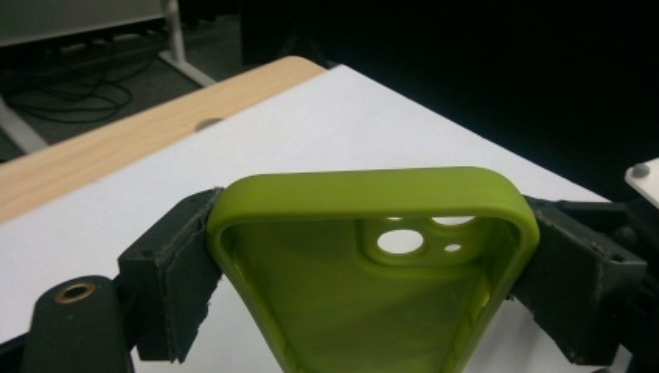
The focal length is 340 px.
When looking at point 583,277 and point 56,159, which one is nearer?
point 583,277

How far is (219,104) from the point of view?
0.46m

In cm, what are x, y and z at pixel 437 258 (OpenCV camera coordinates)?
(2.9, 1.9, 9.1)

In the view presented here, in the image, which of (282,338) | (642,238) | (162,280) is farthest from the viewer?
(642,238)

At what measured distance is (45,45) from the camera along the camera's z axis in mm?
1593

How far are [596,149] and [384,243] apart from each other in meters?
0.54

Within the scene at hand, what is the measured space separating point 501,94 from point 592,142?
0.618 ft

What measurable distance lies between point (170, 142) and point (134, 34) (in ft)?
6.35

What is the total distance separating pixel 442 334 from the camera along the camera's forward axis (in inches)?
4.62

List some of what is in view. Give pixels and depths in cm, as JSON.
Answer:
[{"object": "case", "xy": [373, 272], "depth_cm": 9.2}]

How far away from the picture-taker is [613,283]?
61mm

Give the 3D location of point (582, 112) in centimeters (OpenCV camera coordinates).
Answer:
(45.9, -13.5, 60.9)

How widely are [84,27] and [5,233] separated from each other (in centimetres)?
147.6

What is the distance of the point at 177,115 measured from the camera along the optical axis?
431 mm

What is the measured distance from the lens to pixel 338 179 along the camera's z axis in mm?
75

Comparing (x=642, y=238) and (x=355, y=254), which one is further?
(x=642, y=238)

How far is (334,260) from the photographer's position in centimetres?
8.9

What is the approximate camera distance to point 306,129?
419 mm
